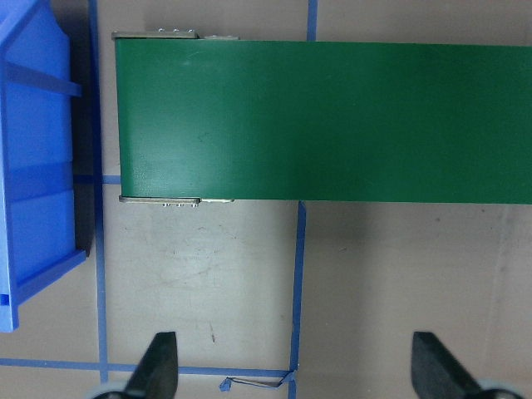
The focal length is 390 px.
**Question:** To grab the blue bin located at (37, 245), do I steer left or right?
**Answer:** left

